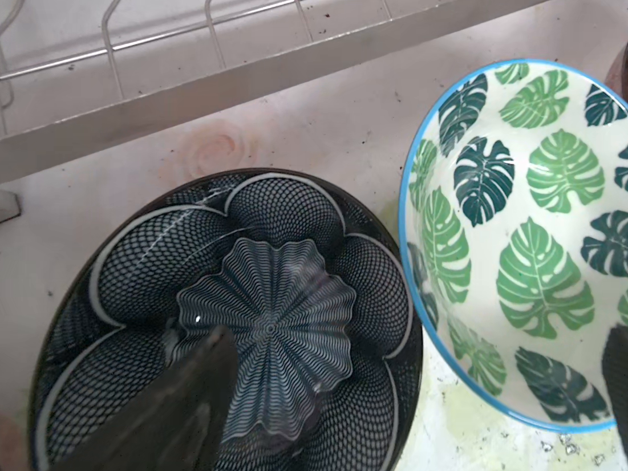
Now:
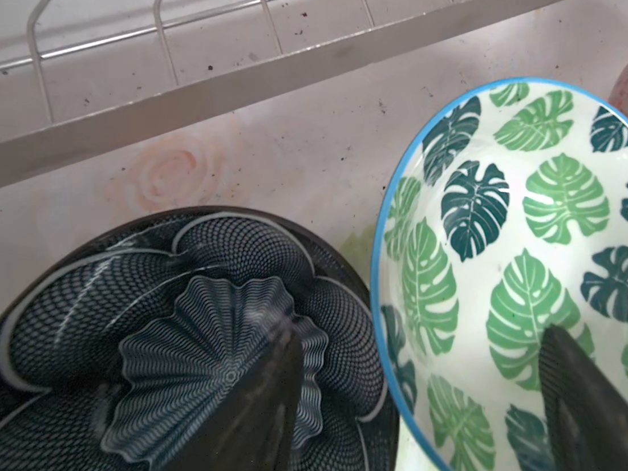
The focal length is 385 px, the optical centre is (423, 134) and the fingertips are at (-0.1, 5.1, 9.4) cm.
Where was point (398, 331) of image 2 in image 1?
[422, 268]
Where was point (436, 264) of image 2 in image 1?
[450, 228]
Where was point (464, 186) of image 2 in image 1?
[473, 160]
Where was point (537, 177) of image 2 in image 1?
[539, 153]
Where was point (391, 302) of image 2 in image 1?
[416, 243]
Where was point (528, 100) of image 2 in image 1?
[528, 78]
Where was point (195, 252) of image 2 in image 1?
[242, 214]
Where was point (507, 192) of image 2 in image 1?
[513, 166]
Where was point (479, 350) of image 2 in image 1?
[490, 303]
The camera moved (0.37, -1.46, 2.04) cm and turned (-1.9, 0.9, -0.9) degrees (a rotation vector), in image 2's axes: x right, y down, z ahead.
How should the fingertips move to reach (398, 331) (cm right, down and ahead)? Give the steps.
Match in image 1: (422, 268)
Lens distortion: small
With the camera's turn undone = (422, 268) rotated by (1.9, -0.9, 0.9) degrees = (414, 254)
Disparity in y = 254 - 331 = -77 px
Pixels from centre = 254 - 134 = 120 px
Depth = (focal length * move down - pixels from centre * move ahead) / disparity = (385 * (-1.46) - 120 * 2.04) / (-77) = (-562.1 - 244.8) / (-77) = -806.9 / (-77) = 10.5 cm
Right of the camera ≈ -0.7 cm
Down from the camera ≈ 5.0 cm
From the fingertips = (right, down, depth) - fingertips = (-0.7, 5.0, 10.5) - (-0.1, 5.1, 9.4) = (-0.6, -0.1, 1.1) cm
Between the fingers? maybe
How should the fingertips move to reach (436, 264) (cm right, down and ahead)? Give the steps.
Match in image 1: (450, 228)
Lens distortion: small
With the camera's turn undone = (450, 228) rotated by (1.9, -0.9, 0.9) degrees = (442, 215)
Disparity in y = 215 - 264 = -49 px
Pixels from centre = 215 - 134 = 81 px
Depth = (focal length * move down - pixels from centre * move ahead) / disparity = (385 * (-1.46) - 81 * 2.04) / (-49) = (-562.1 - 165.24) / (-49) = -727.34 / (-49) = 14.8 cm
Right of the camera ≈ 0.5 cm
Down from the camera ≈ 4.7 cm
From the fingertips = (right, down, depth) - fingertips = (0.5, 4.7, 14.8) - (-0.1, 5.1, 9.4) = (0.6, -0.4, 5.4) cm
Between the fingers? no
